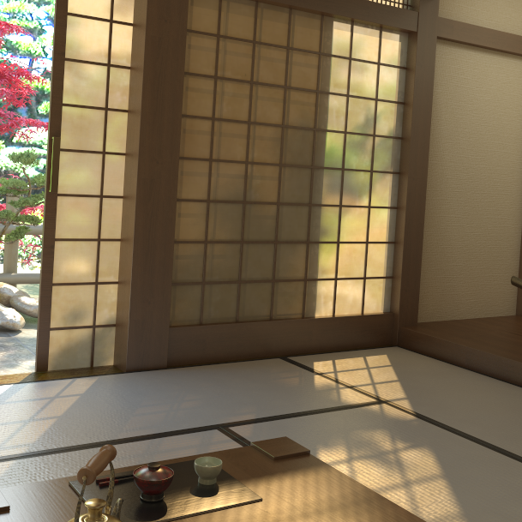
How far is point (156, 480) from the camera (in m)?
1.84
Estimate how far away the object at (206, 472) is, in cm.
199.7
